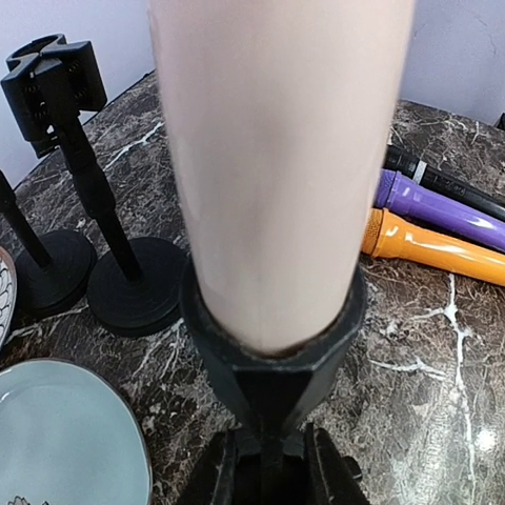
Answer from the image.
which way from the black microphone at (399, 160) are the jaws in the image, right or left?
left
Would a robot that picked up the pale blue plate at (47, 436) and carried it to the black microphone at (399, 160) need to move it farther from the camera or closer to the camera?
farther
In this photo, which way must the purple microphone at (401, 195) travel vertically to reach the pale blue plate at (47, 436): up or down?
down
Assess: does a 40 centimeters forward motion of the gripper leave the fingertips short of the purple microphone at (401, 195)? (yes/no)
No
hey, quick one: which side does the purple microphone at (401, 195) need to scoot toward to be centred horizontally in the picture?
left
